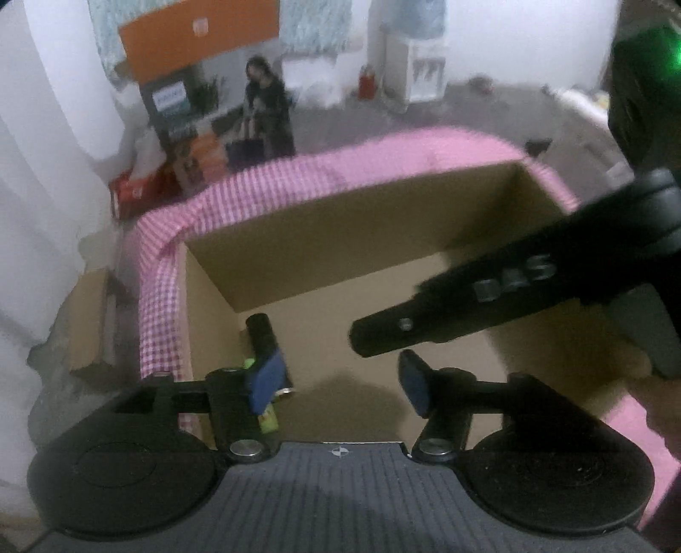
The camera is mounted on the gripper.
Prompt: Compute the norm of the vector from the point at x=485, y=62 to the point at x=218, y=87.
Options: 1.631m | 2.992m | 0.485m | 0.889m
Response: 1.631m

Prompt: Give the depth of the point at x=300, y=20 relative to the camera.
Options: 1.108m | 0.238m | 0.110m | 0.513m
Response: 1.108m

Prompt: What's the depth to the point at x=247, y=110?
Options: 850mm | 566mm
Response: 850mm

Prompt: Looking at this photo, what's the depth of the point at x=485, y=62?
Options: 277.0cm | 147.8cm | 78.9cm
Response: 147.8cm

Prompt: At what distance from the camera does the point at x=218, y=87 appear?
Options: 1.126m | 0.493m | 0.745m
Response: 0.745m

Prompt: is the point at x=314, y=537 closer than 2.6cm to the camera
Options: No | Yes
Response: No

